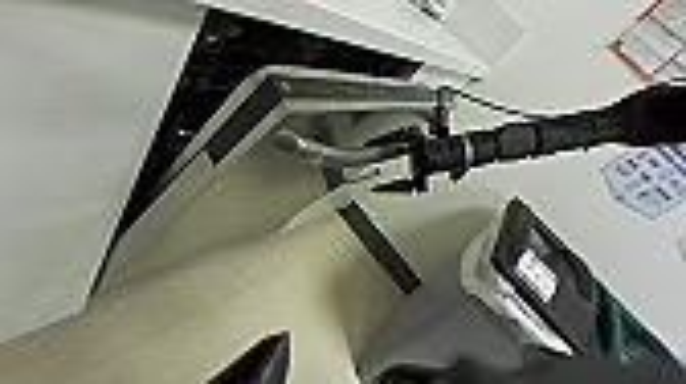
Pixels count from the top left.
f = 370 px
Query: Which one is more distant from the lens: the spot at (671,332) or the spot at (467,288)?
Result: I'd go with the spot at (671,332).
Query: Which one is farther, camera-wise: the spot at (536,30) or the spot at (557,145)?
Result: The spot at (536,30), it's more distant.
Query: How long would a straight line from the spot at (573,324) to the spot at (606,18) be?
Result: Just about 90.0 centimetres.
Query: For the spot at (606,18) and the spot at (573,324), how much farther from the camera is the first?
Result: by 29.3 centimetres
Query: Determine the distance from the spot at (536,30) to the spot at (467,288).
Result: Around 86.7 centimetres.
